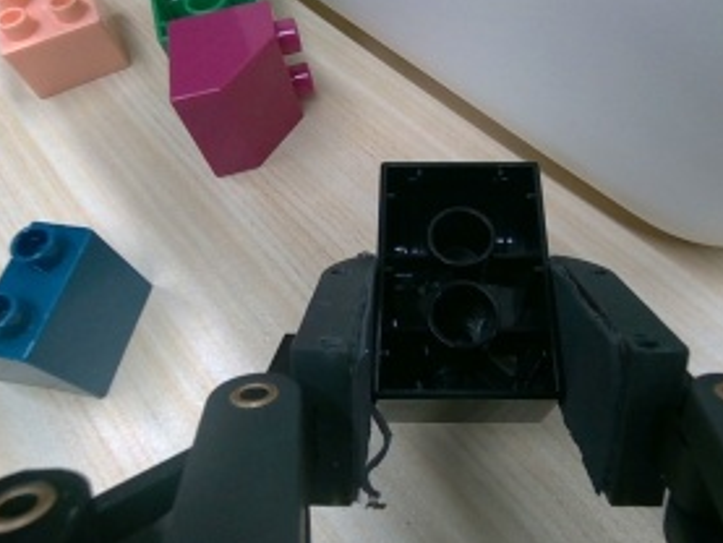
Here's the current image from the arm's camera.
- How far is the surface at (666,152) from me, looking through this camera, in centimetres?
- 10.7 centimetres
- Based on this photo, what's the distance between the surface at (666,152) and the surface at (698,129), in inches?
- 0.4 inches
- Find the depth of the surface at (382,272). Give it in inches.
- 3.9 inches
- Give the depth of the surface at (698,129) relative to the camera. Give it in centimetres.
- 9.7 centimetres
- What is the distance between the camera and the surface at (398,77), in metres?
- 0.180 metres
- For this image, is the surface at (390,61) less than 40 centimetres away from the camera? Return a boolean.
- true
